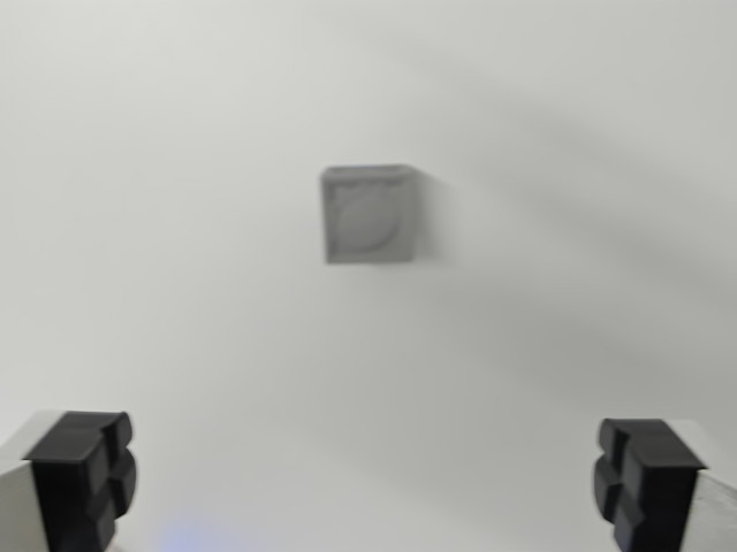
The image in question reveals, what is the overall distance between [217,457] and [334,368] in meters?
0.114

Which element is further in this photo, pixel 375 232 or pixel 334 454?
pixel 334 454

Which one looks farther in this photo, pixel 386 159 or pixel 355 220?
pixel 386 159

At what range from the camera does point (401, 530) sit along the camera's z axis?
17.85 inches

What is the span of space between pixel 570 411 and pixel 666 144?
0.194 m

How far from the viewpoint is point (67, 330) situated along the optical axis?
0.409 m

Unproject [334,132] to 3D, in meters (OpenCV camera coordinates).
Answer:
(-0.027, -0.093, 0.373)

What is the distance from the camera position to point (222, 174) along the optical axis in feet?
1.248

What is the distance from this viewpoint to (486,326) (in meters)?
0.408

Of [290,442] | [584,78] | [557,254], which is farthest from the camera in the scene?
[290,442]

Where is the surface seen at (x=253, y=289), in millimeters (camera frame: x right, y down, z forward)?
(-85, 8, 402)

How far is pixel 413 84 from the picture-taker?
365 millimetres

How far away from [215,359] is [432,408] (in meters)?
0.160

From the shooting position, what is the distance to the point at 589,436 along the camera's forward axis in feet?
1.414

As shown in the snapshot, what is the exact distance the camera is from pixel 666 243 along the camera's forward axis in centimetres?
39.1

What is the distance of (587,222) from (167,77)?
28.5cm

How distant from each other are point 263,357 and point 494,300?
0.168 metres

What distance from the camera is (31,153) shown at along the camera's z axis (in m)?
0.377

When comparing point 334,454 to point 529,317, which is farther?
point 334,454

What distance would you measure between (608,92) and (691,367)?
201 millimetres

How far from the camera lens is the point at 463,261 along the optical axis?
0.396 m

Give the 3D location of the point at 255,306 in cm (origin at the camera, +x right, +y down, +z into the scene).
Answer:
(-8.5, 2.0, 40.5)

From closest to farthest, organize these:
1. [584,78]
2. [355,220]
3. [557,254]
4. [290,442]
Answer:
1. [355,220]
2. [584,78]
3. [557,254]
4. [290,442]
